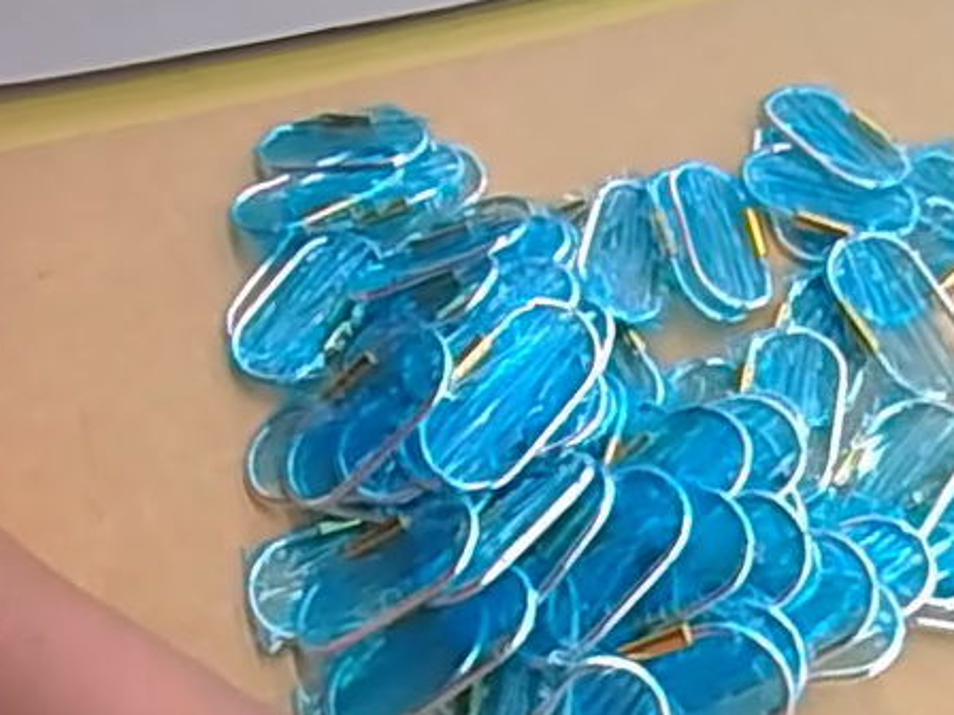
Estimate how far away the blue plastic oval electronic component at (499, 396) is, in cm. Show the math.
Opposite edges: (576, 308), (443, 484)
True size ≈ 6.0 cm
Size in the image = √((576 - 443)² + (484 - 308)²) = 221 px
Focal length ≈ 1240 px
Depth = focal length · true size / size in the image = 1240 · 6.0 / 221 = 33.7 cm
